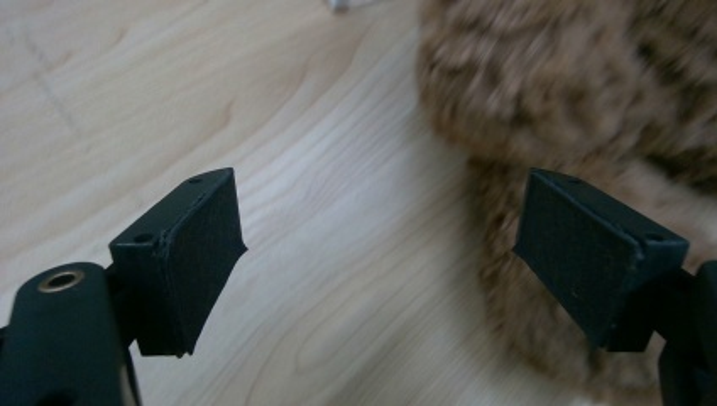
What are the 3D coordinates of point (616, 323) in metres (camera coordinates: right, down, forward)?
(0.050, 0.023, 0.071)

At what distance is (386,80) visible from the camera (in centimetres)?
21.3

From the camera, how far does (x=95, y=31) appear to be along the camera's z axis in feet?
0.747

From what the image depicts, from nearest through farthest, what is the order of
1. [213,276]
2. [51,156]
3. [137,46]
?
1. [213,276]
2. [51,156]
3. [137,46]

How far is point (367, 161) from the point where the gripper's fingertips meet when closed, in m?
0.077

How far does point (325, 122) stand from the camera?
19.5cm

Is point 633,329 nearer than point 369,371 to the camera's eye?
Yes

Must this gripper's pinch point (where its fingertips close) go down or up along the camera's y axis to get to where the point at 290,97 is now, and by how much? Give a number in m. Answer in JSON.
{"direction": "up", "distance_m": 0.054}

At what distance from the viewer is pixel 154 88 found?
0.667ft

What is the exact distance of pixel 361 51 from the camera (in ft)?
0.741

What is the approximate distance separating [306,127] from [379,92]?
0.048 m

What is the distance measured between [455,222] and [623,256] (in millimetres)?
100

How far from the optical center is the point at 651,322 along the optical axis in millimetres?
70

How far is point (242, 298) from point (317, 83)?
12.6cm

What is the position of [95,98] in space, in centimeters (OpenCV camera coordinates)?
(-14.3, -5.7, 19.8)

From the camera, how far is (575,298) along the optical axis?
8.1cm

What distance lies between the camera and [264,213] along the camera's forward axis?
166 millimetres

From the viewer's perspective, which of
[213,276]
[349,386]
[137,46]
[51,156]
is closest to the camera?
[213,276]

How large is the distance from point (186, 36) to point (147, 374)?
194mm

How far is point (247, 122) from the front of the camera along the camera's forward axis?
193 millimetres

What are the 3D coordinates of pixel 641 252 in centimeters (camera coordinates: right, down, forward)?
(5.1, 0.9, 6.5)

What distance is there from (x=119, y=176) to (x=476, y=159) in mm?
173

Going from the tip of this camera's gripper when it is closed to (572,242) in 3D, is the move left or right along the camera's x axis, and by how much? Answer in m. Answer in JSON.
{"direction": "right", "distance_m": 0.043}

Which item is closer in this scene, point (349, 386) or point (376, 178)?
point (349, 386)

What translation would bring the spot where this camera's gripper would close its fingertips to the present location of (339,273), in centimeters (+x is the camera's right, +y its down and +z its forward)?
(-1.3, 3.4, 4.6)
